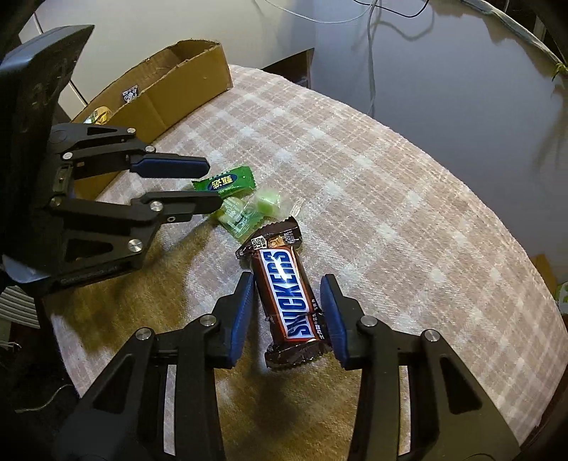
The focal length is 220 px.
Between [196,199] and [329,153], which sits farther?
[329,153]

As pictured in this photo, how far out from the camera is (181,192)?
10.9 cm

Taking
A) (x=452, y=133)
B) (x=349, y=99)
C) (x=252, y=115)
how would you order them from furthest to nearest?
(x=349, y=99), (x=452, y=133), (x=252, y=115)

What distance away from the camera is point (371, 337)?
6.5 cm

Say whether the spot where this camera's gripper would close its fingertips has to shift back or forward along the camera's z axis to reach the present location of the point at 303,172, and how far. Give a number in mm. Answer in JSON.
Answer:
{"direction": "forward", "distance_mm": 38}

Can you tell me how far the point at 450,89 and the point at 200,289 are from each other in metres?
0.620

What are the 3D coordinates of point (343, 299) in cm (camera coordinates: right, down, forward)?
(2.6, 3.3, 9.0)

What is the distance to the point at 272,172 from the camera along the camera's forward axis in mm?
170

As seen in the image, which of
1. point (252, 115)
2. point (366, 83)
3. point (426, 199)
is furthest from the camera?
point (366, 83)

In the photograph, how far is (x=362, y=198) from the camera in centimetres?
15.3

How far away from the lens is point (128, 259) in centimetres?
7.1

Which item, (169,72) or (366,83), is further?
(366,83)

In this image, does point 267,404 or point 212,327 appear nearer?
point 212,327

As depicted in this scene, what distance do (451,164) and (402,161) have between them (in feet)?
1.681

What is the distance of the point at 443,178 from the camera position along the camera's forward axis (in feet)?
0.500

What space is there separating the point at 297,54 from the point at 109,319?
0.816 metres

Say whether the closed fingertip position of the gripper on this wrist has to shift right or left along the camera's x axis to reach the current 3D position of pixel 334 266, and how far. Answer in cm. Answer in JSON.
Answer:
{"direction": "right", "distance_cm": 3.0}

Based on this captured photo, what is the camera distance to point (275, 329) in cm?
9.4

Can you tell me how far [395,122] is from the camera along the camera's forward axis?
1.816 feet

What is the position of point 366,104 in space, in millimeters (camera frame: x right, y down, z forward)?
(260, -385, 586)

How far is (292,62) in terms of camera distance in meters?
0.604

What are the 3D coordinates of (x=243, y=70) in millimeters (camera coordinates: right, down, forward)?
(-60, -220, 252)

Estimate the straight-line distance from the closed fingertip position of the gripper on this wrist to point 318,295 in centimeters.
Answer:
2.1

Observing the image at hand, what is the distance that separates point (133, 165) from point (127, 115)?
102 mm

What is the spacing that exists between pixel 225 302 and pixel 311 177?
0.371ft

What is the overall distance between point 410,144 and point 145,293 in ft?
0.863

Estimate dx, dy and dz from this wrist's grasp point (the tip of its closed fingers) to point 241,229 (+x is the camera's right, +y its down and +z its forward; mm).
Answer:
(-31, -33, 20)
